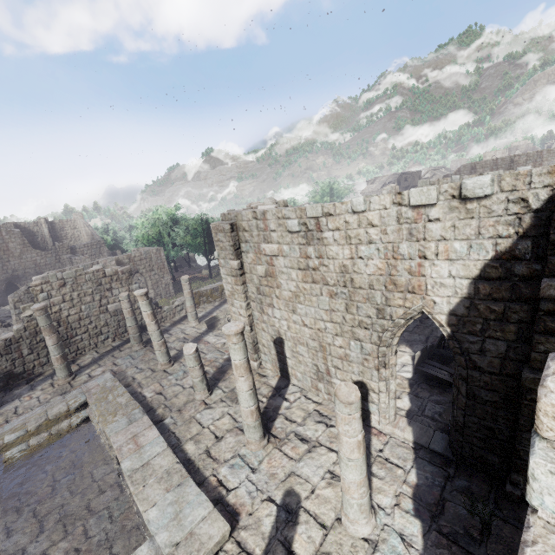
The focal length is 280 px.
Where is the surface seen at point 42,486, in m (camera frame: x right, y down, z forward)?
(-7.13, 6.34, 8.44)

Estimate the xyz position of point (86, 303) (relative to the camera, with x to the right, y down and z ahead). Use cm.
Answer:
(-1110, 149, 1611)

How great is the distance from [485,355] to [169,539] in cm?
791

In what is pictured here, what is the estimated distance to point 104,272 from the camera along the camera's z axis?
1659cm

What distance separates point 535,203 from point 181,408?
11736 mm

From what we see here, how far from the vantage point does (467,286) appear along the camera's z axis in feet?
19.2

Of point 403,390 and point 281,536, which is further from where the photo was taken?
point 403,390

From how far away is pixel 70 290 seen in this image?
15.5 m

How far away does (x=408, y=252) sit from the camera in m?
6.55

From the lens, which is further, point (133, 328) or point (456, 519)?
point (133, 328)

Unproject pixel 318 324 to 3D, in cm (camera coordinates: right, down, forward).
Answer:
(137, 158, 926)

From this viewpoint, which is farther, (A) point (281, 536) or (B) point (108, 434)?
(B) point (108, 434)

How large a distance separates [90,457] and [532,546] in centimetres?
1165

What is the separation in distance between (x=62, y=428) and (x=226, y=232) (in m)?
9.94

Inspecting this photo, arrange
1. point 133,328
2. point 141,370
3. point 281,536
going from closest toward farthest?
point 281,536 → point 141,370 → point 133,328

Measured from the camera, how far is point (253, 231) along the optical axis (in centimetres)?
1016

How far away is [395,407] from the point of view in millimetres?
8375

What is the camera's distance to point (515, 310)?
5375mm

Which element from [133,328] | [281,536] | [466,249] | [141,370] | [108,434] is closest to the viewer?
[466,249]

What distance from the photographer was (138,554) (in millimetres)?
5848

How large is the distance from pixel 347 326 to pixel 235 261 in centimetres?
493

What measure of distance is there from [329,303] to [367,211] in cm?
308

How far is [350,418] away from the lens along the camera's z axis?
5.22 m
